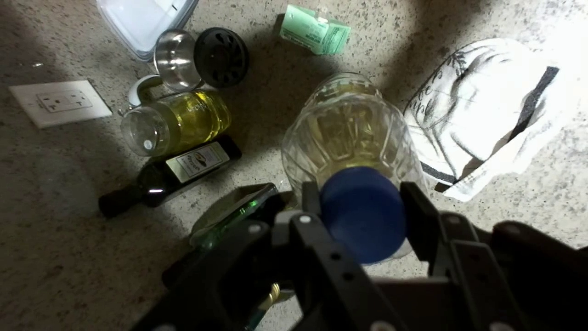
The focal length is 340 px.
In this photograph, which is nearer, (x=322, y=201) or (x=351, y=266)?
(x=351, y=266)

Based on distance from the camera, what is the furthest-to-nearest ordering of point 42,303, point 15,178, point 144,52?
1. point 144,52
2. point 15,178
3. point 42,303

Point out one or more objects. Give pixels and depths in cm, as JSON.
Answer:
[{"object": "cap", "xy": [362, 221], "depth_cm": 15.4}]

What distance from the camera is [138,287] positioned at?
43.6 centimetres

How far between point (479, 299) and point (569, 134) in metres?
0.49

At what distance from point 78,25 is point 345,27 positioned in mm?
475

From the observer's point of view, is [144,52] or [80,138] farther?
[144,52]

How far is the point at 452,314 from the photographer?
0.276 ft

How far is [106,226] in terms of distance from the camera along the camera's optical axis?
447 mm

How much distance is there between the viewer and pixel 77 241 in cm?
41.2

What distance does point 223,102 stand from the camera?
0.63 m

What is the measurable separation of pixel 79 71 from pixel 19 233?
29.2 cm

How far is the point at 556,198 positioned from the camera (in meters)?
0.47

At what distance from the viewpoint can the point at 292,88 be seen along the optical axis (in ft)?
1.89

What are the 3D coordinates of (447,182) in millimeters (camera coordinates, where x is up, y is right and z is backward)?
(-24, 219, -487)

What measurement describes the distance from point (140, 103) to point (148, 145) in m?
0.07

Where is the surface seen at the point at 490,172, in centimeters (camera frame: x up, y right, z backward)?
(-0.8, 24.8, -43.1)

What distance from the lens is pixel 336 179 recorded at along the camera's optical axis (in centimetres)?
16.4
